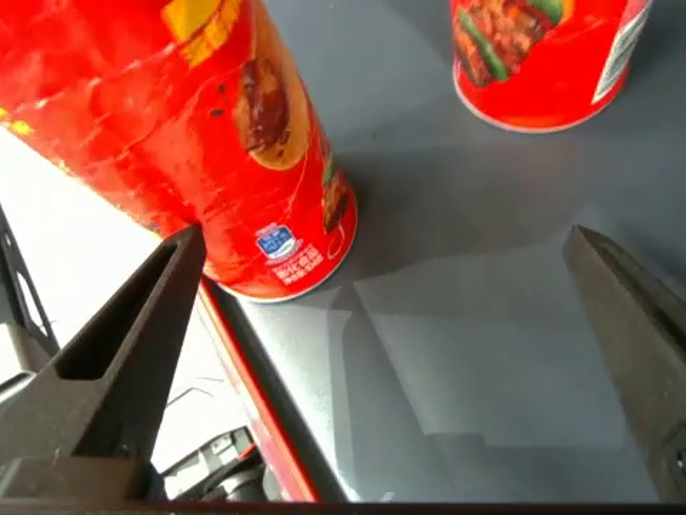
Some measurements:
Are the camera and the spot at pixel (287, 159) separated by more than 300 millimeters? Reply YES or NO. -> NO.
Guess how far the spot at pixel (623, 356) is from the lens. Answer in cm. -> 9.9 centimeters.
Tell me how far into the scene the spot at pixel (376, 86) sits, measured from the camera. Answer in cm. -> 21.9 centimeters.
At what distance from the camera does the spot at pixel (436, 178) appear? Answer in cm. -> 19.4 centimeters.
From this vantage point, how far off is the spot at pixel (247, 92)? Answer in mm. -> 105 millimeters.
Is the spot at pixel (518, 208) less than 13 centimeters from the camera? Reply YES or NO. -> NO.
